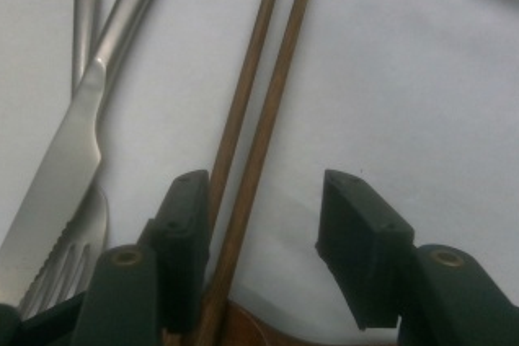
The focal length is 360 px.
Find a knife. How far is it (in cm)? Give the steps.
Pixel: (70, 160)
Edge pixels: (55, 133), (99, 154)
Span in the image = sqrt((99 - 55)**2 + (154 - 133)**2) = 49 px
Physical span ~ 2.0 cm
Distance from the camera = focal length * physical span / span in the image = 360 * 2.0 / 49 = 14.7 cm
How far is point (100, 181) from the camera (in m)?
0.141
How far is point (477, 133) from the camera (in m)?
0.130
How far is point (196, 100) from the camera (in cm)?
14.3
